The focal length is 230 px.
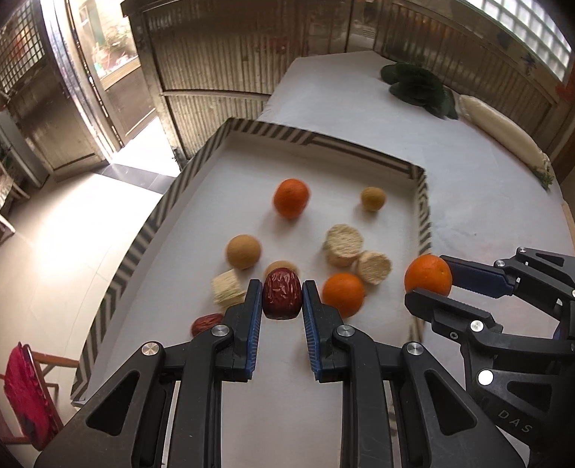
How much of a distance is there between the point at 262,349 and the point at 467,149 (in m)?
0.427

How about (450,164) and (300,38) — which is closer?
(450,164)

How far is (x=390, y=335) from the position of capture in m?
0.158

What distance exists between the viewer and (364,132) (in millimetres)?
283

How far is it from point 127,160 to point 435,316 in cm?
190.2

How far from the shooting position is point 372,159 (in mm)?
220

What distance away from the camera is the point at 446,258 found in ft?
0.406

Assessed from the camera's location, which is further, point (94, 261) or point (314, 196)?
point (94, 261)

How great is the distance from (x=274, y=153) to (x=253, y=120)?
0.142 ft

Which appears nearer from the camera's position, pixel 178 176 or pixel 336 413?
pixel 336 413

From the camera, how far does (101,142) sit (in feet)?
3.949

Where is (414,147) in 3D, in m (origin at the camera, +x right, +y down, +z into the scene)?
(0.182, -0.123, 0.277)

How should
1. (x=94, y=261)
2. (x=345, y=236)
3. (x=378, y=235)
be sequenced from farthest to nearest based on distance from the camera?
(x=94, y=261) → (x=378, y=235) → (x=345, y=236)

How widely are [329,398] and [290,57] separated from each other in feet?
2.548

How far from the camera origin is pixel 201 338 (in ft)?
0.240

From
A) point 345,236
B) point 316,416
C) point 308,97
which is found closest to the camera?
point 316,416

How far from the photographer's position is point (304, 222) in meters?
0.206

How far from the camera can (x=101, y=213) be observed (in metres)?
1.136

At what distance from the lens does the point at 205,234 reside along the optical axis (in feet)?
0.645

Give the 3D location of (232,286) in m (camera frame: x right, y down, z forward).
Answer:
(-0.037, 0.035, 0.148)

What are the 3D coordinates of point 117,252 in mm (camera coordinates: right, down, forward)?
(-935, 103, 1018)

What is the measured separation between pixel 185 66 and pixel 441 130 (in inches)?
34.38

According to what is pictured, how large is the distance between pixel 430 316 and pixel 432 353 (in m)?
0.086
